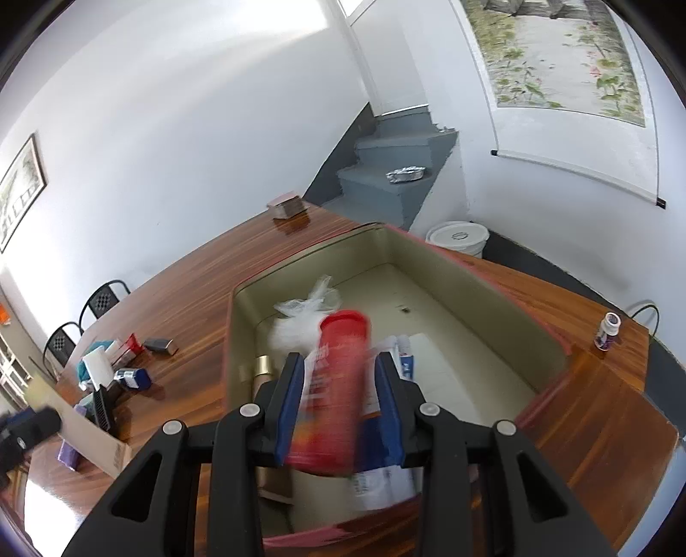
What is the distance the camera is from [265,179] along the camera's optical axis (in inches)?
69.58

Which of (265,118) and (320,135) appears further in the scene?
(320,135)

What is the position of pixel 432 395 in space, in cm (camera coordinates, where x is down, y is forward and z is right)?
(6.3, 14.7, 5.8)

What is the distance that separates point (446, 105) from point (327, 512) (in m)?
1.513

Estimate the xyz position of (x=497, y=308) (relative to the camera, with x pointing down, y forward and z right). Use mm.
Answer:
(10, 151, 105)

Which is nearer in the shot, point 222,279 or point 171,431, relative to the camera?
point 171,431

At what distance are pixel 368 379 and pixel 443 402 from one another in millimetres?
52

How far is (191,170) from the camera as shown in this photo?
1.537 meters

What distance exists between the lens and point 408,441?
68mm

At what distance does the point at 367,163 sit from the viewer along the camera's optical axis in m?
1.787

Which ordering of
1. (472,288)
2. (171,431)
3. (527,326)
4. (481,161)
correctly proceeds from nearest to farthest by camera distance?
(171,431)
(527,326)
(472,288)
(481,161)

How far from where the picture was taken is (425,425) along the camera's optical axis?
0.236 feet

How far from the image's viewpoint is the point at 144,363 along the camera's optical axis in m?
0.322

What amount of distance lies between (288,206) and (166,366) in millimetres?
463

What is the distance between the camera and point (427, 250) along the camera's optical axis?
216 millimetres

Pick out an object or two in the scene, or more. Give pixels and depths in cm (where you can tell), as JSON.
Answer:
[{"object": "small bottle", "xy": [607, 330]}, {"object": "open pink tin", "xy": [433, 274], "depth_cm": 22.4}]

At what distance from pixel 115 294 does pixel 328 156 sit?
2.058 metres

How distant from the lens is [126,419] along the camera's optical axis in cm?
22.9
